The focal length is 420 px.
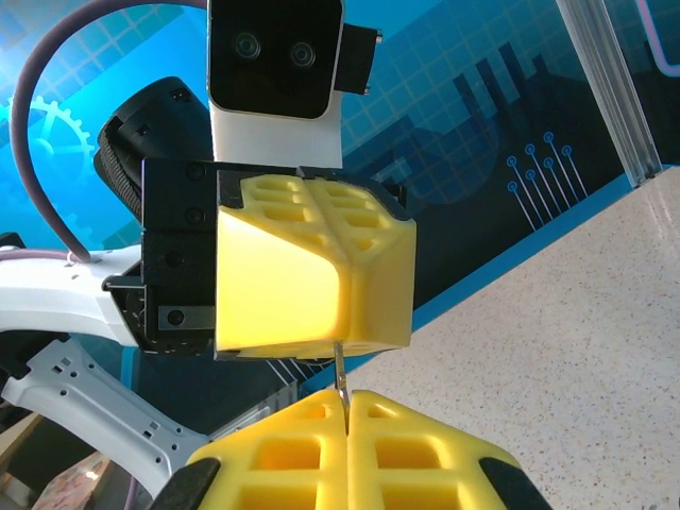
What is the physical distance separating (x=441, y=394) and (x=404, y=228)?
1.600 feet

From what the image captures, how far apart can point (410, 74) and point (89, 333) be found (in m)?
0.578

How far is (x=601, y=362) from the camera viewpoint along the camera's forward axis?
442 mm

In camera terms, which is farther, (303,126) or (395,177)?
(395,177)

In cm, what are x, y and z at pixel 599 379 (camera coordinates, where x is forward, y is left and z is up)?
(42.7, -26.8, -12.5)

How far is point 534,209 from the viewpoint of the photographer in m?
0.744

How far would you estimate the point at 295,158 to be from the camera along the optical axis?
15.9cm

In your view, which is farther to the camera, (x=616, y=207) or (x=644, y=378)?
(x=616, y=207)

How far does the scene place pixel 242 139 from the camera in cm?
15.3

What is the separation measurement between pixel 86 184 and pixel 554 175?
0.781 meters

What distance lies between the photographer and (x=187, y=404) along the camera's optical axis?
2.542 ft

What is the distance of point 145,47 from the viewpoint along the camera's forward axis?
23.71 inches

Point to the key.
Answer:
(339, 372)

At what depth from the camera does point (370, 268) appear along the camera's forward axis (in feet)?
0.266

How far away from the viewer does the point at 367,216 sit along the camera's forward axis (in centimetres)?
10.8

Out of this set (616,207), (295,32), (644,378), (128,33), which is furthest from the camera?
(616,207)

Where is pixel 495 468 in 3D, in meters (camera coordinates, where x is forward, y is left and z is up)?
(0.060, -0.023, -0.031)

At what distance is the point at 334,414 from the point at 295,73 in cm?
11.6
